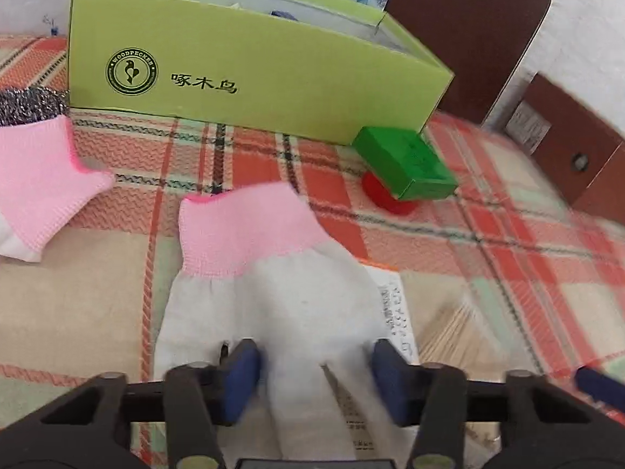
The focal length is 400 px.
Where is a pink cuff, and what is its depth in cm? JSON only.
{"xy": [244, 232], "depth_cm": 18.9}
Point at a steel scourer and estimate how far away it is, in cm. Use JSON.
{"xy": [11, 110], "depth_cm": 16.3}
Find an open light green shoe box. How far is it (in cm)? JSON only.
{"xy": [245, 70], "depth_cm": 24.8}
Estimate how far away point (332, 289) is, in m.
0.16
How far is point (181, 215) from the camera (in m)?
0.20
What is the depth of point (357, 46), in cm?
24.7
